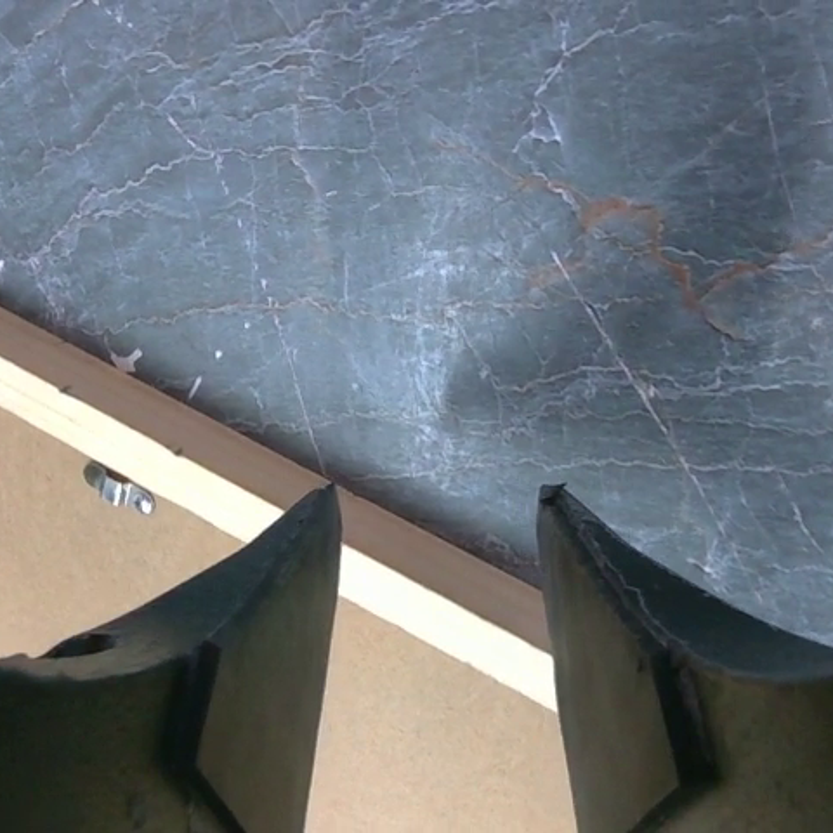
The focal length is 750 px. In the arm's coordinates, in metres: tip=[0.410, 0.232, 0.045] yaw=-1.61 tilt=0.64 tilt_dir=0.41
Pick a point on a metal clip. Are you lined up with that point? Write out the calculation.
Metal clip: at (115, 486)
Spot straight below the gripper: (481, 448)
Gap right in the picture ≈ -0.104 m
Gap up in the picture ≈ -0.021 m
Picture right, in the arm's axes = (cos(yaw), sin(yaw)) = (cos(-1.61), sin(-1.61)) = (-0.039, -0.999)
Picture up, in the arm's axes = (-sin(yaw), cos(yaw)) = (0.999, -0.039)
Move = gap right · picture right + gap up · picture up = -0.104 · (-0.039, -0.999) + (-0.021) · (0.999, -0.039) = (-0.017, 0.105) m
New position = tip + move = (0.410, 0.232) + (-0.017, 0.105) = (0.393, 0.337) m
Distance to move = √((-0.017)² + 0.105²) = 0.106 m
Lined up (within 0.02 m)? 0.106 ≥ 0.02, so no
